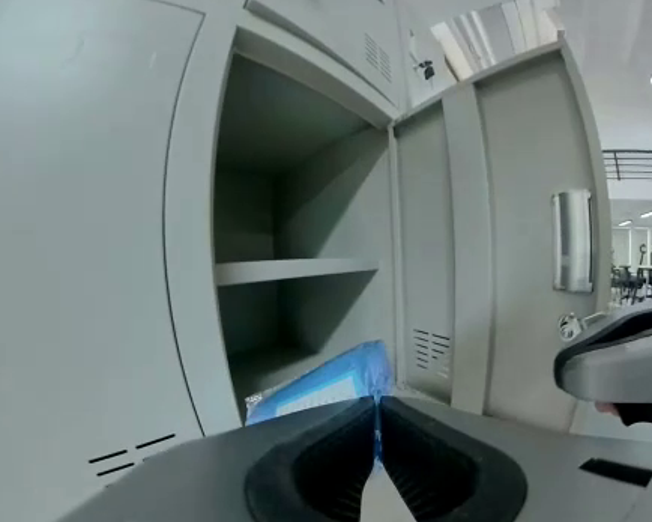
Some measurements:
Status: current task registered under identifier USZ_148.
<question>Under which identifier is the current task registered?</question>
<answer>The current task is registered under identifier USZ_148.</answer>
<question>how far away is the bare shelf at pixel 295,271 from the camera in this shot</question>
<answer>The distance from the camera to the bare shelf at pixel 295,271 is 27.7 centimeters.</answer>
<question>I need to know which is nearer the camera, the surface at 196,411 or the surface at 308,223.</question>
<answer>For the surface at 196,411 versus the surface at 308,223, closer to the camera is the surface at 196,411.</answer>
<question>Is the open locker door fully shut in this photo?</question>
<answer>No, the locker door is standing open.</answer>
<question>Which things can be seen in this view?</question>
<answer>The view includes grey lockers, an open locker door with a set of keys in its lock, an interior shelf, a blue packet and a dark gripper.</answer>
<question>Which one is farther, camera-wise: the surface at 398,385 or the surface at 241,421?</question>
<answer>Measured from the camera, the farther of the surface at 398,385 and the surface at 241,421 is the surface at 398,385.</answer>
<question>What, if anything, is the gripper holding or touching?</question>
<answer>The gripper is holding a blue plastic packet with a white label.</answer>
